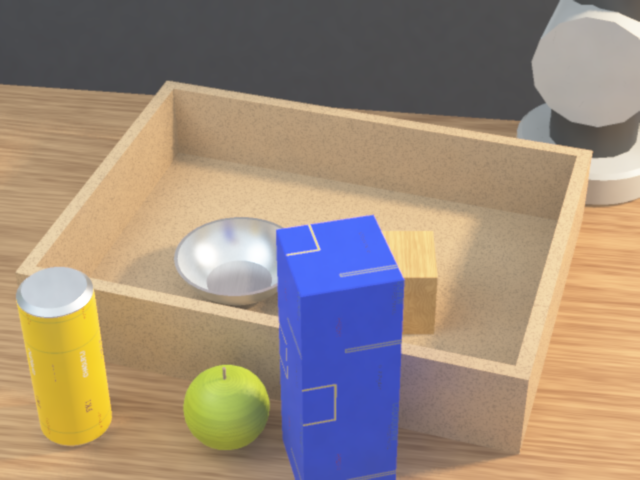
depth of the can at 65,355
[meters]
0.916
depth of the spot at pixel 176,99
[meters]
1.239
depth of the spot at pixel 614,59
[meters]
1.123
depth of the bowl at 230,260
[meters]
1.137
depth of the box at 339,349
[meters]
0.841
depth of the spot at pixel 37,418
[meters]
0.999
camera to the spot at pixel 42,40 distance pls
[meters]
1.627
